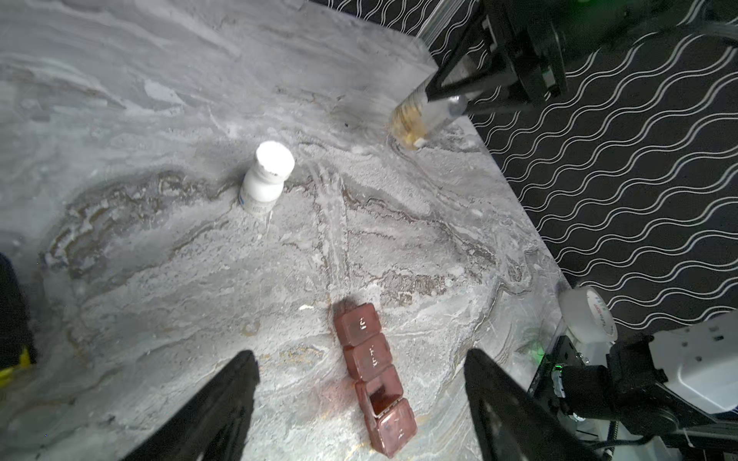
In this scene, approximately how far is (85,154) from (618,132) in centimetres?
79.4

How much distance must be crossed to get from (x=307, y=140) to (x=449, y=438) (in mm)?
362

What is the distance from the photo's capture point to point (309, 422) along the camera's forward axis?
0.700 ft

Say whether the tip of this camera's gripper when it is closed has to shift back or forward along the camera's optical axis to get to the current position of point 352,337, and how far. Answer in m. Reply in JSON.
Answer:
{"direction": "forward", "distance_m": 0.145}

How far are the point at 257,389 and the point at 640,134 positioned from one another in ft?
2.377

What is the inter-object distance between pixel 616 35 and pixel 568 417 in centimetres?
45.2

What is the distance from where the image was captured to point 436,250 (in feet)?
1.273

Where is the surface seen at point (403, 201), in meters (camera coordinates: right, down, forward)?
(0.062, -0.022, 0.393)

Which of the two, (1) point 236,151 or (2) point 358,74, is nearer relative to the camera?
(1) point 236,151

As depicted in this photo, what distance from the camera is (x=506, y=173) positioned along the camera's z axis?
68.7 centimetres

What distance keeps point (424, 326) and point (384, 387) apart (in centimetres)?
9.7

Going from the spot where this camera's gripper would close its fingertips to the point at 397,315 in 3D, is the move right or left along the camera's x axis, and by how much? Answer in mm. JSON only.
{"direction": "right", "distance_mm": 42}

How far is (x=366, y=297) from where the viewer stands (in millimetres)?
291

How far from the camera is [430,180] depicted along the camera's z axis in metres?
0.455

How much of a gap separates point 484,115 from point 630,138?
299mm

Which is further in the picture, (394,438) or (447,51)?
(447,51)

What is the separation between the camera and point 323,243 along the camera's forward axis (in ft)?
0.951

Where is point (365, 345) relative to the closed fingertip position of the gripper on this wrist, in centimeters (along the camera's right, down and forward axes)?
(0.3, 6.2, 14.9)

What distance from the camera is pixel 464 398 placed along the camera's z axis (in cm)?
30.6

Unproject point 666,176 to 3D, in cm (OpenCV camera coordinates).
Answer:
(55.9, -6.7, 47.3)

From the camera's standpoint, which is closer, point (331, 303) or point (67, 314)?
point (67, 314)

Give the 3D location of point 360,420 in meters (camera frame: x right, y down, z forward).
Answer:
(-0.002, 0.174, 0.236)

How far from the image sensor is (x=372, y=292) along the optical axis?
0.297 metres

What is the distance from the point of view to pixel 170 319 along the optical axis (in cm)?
19.3

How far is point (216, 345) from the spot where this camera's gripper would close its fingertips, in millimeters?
162

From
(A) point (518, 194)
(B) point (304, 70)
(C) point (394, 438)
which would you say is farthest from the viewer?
(A) point (518, 194)

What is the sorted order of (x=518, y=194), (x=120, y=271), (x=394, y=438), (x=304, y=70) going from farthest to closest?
(x=518, y=194)
(x=304, y=70)
(x=394, y=438)
(x=120, y=271)
